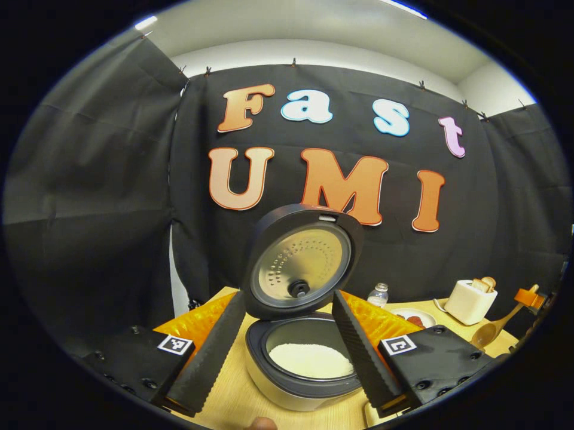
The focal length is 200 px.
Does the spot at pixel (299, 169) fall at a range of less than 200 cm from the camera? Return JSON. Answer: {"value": true}
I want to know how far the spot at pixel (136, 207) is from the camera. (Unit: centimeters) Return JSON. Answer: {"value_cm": 61.1}
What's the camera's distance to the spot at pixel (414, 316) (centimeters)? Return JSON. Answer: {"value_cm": 48.2}
